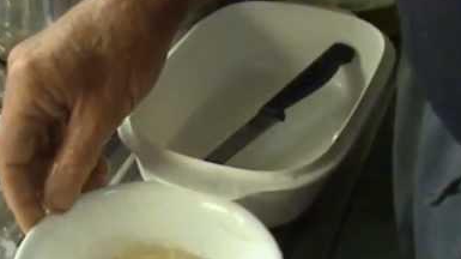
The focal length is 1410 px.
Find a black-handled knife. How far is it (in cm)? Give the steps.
Location: (285, 101)
Edge pixels: (207, 161), (351, 47)
Apparent span = √((351 − 207)² + (161 − 47)²) = 184 px
True span ≈ 14.5 cm
Distance from the camera = focal length × true span / apparent span = 1410 × 14.5 / 184 = 111.1 cm
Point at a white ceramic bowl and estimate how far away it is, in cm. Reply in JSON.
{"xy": [149, 226], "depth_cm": 96.6}
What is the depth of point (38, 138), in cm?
95.3
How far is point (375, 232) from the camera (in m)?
1.085
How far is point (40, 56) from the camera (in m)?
0.943
